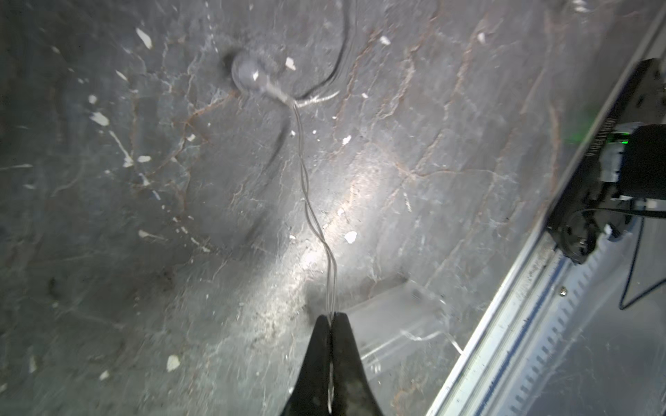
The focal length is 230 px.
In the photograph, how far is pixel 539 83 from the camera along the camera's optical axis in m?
0.190

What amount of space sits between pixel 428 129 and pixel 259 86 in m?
0.109

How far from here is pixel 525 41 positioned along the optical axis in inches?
7.00

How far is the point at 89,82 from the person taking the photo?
9.3 centimetres

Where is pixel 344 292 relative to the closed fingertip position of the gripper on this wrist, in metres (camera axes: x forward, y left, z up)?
(0.055, -0.008, -0.006)

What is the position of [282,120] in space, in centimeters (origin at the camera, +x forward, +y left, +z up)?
(12.2, 2.6, 3.9)

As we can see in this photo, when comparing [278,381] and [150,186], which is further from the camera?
[278,381]

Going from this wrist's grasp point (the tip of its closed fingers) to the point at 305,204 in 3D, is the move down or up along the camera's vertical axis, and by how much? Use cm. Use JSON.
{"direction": "up", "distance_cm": 4.7}

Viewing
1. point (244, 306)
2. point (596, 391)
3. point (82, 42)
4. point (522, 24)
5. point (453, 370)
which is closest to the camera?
point (82, 42)

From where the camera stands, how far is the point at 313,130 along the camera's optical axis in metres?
0.128

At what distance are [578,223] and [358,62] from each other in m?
0.249

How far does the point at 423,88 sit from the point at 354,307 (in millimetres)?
141

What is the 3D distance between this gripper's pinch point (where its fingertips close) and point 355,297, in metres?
0.061

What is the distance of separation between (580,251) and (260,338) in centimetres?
29.7

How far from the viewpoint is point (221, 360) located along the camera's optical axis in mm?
128

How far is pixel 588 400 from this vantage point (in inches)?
11.74

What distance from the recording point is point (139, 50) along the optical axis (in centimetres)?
9.8

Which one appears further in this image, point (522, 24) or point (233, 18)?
point (522, 24)

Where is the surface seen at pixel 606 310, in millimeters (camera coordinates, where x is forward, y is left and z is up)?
(285, -336, -128)

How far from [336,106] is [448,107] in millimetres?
83

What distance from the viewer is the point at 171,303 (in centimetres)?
11.5

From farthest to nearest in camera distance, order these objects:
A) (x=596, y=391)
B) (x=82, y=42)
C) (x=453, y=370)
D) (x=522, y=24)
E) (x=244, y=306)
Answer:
(x=596, y=391) > (x=453, y=370) > (x=522, y=24) > (x=244, y=306) > (x=82, y=42)

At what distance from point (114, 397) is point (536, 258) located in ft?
1.054

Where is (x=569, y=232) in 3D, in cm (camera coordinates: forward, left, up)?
(21.5, -21.9, -3.0)

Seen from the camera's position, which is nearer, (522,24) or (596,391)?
(522,24)

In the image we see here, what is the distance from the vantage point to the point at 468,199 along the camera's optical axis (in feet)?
0.587

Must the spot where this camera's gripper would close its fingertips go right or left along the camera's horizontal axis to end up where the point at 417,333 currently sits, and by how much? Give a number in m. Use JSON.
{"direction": "right", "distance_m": 0.065}
